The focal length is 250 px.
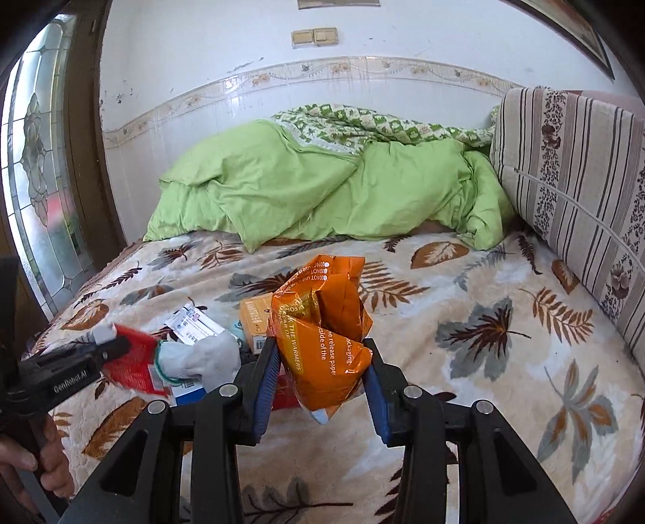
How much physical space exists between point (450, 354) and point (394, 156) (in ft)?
1.758

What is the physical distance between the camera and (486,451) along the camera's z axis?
0.044 meters

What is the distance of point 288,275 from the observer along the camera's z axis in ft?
1.446

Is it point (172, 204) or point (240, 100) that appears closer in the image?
point (172, 204)

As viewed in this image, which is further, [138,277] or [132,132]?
[132,132]

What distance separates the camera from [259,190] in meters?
0.542

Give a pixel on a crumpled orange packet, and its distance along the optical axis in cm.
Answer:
(323, 335), 9.9 cm

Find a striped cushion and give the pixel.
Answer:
(573, 177)

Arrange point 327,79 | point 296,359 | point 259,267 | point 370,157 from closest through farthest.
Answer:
point 296,359
point 259,267
point 370,157
point 327,79

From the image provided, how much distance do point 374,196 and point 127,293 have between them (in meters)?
0.617

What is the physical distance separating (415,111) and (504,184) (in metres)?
0.463

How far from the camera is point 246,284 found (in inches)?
16.83

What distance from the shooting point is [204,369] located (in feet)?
0.618

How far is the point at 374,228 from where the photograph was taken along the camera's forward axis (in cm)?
55.5

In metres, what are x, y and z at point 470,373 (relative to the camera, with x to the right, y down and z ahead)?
(0.167, 0.104, 0.219)

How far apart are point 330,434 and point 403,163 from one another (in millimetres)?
603

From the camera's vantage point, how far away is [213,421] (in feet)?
0.198

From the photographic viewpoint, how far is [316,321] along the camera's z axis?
10.6cm

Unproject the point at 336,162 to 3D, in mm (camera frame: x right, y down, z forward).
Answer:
(45, -286, 564)

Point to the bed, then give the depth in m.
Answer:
(504, 323), 0.272 m

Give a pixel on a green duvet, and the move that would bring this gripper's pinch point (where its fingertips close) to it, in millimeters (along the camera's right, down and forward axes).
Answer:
(323, 190), offset (11, -244, 428)
